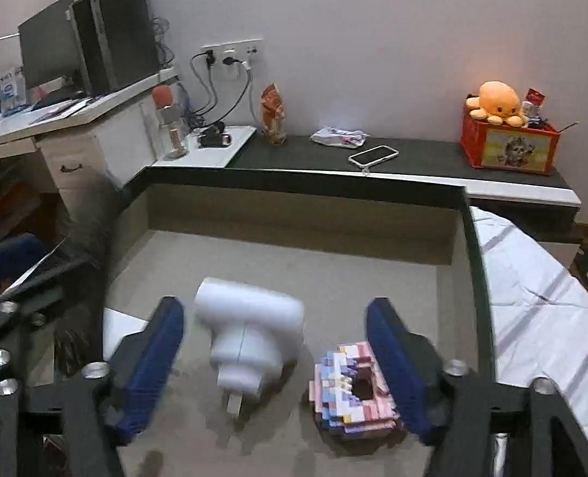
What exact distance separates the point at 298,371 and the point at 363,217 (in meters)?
0.124

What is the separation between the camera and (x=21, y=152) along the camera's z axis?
89.1 cm

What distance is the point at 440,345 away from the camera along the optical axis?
18.1 centimetres

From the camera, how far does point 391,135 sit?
3.831ft

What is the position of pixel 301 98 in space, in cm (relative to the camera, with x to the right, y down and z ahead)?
(3.1, -50.9, 115.3)

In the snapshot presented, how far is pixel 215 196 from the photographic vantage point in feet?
0.908

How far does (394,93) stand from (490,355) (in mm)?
1130

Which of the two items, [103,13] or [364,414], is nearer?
[364,414]

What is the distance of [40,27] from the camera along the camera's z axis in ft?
3.082

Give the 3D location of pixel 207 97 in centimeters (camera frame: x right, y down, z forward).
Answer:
(-33.6, -55.3, 121.2)

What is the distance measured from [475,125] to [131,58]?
116.3cm

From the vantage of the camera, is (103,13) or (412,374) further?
(103,13)

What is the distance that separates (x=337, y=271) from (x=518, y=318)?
13.6 centimetres

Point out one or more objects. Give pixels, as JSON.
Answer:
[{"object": "round worktop", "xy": [552, 336]}]

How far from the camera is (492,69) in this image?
36.09 inches

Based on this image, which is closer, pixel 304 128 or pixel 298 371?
pixel 298 371

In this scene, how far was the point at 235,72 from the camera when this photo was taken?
1.126 m

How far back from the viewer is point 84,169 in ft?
2.901
